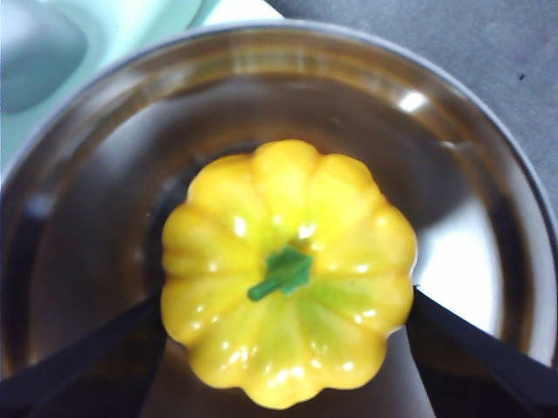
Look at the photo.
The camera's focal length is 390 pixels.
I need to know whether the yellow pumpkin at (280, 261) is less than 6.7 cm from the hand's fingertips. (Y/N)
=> Y.
